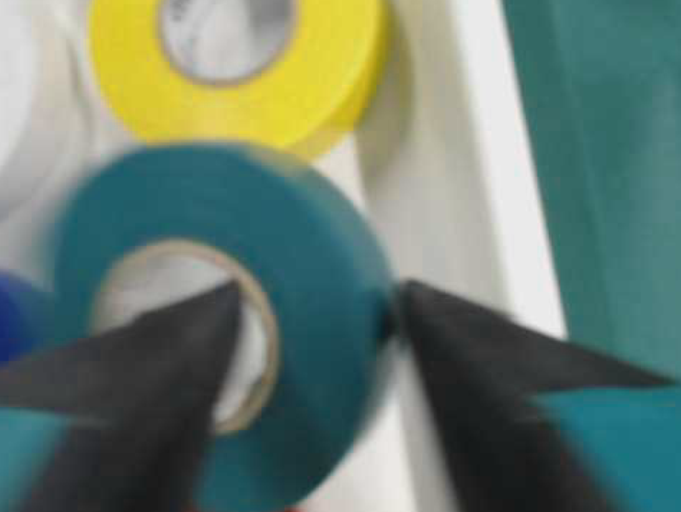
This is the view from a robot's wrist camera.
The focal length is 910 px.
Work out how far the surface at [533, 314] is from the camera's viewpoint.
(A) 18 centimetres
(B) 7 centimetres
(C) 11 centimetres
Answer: (A) 18 centimetres
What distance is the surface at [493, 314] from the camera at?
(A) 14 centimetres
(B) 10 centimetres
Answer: (A) 14 centimetres
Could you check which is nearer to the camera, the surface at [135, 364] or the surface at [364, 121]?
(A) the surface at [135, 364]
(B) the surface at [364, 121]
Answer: (A) the surface at [135, 364]
